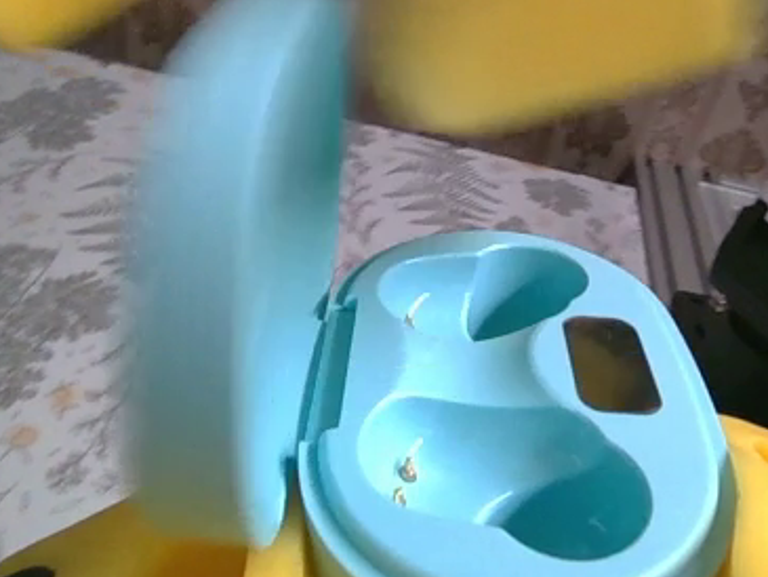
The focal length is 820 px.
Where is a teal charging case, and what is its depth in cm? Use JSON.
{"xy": [487, 413], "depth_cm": 6.7}
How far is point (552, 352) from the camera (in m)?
0.071
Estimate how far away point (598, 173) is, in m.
0.827
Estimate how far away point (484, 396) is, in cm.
6.7
